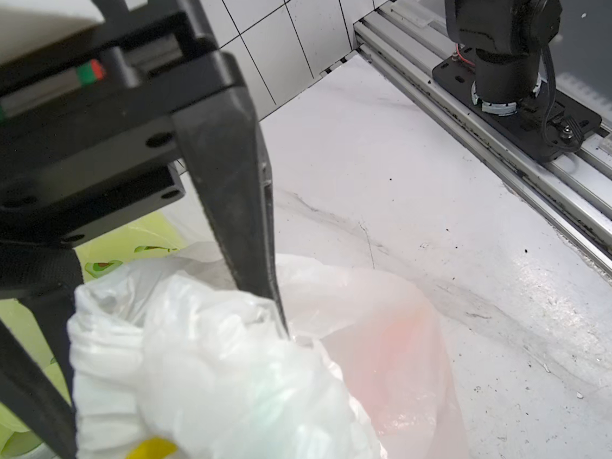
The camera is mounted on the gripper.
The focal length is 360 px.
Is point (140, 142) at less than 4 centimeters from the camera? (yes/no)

no

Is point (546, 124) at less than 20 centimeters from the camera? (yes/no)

no

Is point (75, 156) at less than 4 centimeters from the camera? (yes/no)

no

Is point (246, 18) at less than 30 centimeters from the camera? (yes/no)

no

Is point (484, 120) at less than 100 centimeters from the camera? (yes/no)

yes

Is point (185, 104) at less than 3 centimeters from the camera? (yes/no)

no

